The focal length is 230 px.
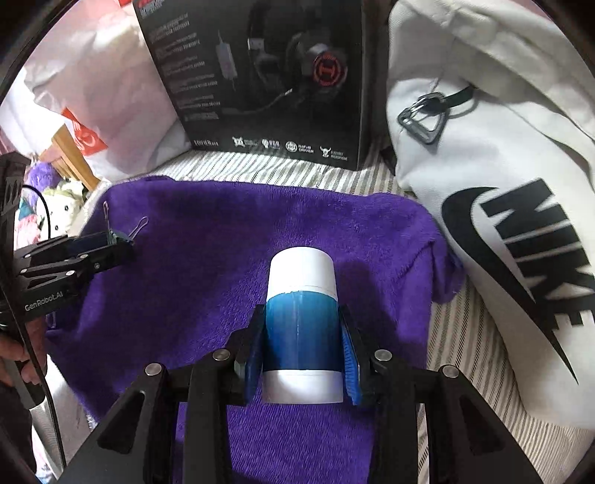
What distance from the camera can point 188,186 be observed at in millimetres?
168

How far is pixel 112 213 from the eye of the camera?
0.639 feet

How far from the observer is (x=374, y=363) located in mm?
72

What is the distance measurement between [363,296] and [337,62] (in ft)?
0.531

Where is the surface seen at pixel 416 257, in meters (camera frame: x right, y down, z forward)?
(0.065, 0.002, 0.118)

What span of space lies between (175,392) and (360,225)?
133 millimetres

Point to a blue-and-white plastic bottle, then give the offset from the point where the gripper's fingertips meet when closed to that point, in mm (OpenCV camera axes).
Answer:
(302, 320), offset (-1, -9, -37)

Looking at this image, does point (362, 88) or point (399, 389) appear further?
point (362, 88)

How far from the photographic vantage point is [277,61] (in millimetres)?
127

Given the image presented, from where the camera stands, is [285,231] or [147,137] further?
[147,137]

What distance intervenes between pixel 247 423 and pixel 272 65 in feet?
0.817

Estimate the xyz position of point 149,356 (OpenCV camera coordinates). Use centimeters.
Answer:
(-11.6, 7.8, 13.3)

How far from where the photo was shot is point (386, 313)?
13.0 cm

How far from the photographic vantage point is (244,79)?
5.84 inches

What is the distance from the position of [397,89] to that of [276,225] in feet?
0.466

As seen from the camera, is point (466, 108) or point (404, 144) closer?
point (466, 108)

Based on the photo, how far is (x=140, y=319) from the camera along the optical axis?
0.484ft

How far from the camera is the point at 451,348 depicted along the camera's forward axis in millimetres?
120
